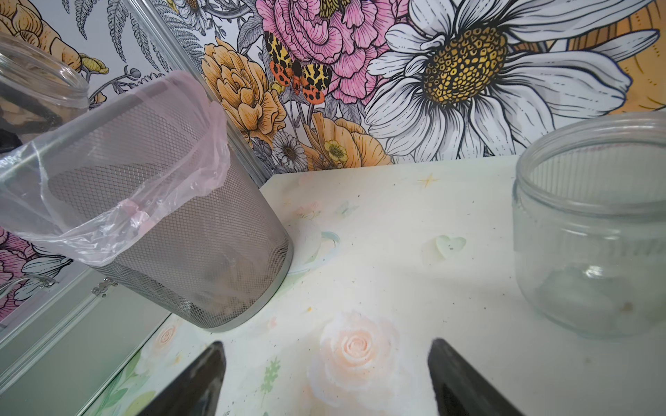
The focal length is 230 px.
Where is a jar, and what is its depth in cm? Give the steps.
Position in the image: (590, 175)
Opposite edges: (589, 120), (589, 336)
Apparent size = 336 − 120 = 216 px
Real size ≈ 14.9 cm
Depth = focal length × real size / apparent size = 230 × 14.9 / 216 = 15.9 cm
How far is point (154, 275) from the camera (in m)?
0.250
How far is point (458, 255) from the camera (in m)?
0.273
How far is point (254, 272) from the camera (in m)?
0.335
